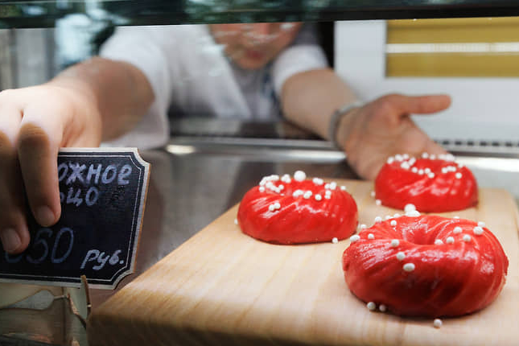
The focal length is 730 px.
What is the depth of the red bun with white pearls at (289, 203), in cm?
47.9
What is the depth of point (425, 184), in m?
0.550
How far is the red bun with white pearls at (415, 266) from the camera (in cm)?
34.9
